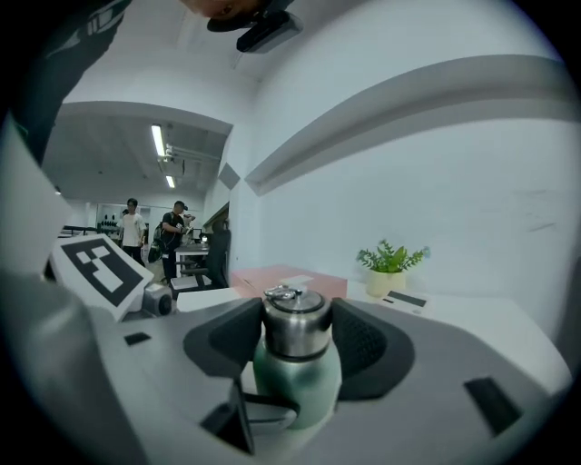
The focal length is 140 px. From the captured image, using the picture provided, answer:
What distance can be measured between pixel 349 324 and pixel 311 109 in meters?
0.80

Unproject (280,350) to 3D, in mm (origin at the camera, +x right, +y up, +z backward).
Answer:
(-11, -86, -81)

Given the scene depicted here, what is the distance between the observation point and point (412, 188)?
370mm

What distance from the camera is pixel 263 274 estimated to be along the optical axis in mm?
412

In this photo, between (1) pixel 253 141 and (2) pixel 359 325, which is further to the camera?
(1) pixel 253 141

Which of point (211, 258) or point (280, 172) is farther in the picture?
point (211, 258)

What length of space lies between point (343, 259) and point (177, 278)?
5.286ft

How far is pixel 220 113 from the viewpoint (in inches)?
42.38

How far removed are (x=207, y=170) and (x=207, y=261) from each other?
3.52m

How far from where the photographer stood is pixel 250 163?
1104 mm

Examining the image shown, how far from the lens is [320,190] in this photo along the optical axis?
692 millimetres

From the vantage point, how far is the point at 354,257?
21.12 inches

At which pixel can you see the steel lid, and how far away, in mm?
[296,321], 79 mm

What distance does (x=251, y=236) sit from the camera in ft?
3.98

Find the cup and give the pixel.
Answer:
(296, 386)

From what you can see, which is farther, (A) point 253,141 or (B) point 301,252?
(A) point 253,141

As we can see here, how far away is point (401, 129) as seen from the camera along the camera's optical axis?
372 millimetres

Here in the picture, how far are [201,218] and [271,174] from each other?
4.37 metres

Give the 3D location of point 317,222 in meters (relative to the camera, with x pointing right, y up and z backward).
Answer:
(0.111, 0.048, -0.699)
